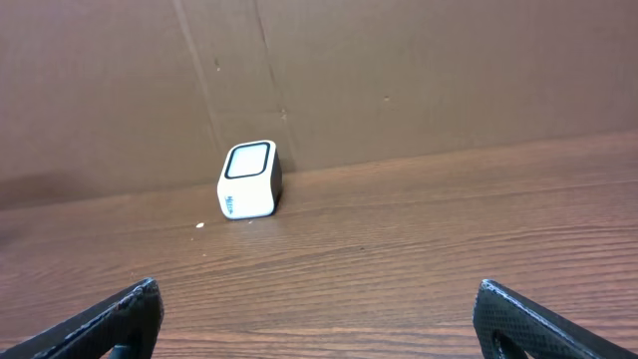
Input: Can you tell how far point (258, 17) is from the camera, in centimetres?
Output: 55.7 cm.
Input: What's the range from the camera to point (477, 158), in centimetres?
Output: 56.8 cm.
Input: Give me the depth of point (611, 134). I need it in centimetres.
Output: 55.1 cm.
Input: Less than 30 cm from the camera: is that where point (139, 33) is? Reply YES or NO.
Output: NO.
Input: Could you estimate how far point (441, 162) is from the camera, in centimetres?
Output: 57.9 cm.
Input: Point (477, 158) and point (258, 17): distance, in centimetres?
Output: 45.4 cm.
